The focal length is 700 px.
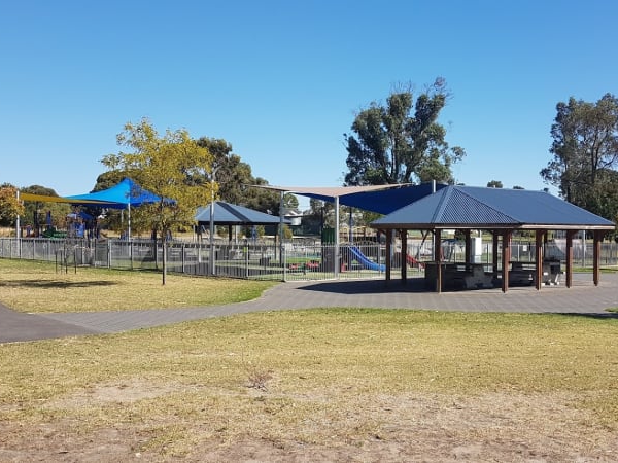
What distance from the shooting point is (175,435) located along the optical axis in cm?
627

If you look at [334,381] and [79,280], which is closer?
[334,381]

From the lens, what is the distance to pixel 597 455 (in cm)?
564

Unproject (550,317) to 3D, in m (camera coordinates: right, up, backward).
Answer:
(5.83, -2.08, -16.57)

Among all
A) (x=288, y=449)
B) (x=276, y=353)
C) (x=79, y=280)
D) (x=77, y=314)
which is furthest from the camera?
(x=79, y=280)

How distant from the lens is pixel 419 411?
23.3 ft

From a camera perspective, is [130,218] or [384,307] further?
[130,218]

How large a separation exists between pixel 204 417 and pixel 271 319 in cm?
898

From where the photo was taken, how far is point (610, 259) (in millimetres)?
43913

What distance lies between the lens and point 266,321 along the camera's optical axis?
15512 millimetres

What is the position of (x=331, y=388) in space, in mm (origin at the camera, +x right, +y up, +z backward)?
(262, -1850, -8224)

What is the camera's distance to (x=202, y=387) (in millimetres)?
8378

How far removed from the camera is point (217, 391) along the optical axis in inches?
320

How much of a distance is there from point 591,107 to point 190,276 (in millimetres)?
58028

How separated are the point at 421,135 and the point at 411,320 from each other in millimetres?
52117

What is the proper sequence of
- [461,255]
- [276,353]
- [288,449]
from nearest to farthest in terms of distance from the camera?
1. [288,449]
2. [276,353]
3. [461,255]

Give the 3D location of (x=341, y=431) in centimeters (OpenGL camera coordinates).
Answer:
(30, -183, -637)

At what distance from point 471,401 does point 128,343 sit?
6.94 meters

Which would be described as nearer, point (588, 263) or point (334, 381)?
point (334, 381)

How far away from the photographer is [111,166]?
84.7 ft

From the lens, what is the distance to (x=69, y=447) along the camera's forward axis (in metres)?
6.03

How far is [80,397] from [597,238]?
78.4ft

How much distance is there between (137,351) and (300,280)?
16114 mm
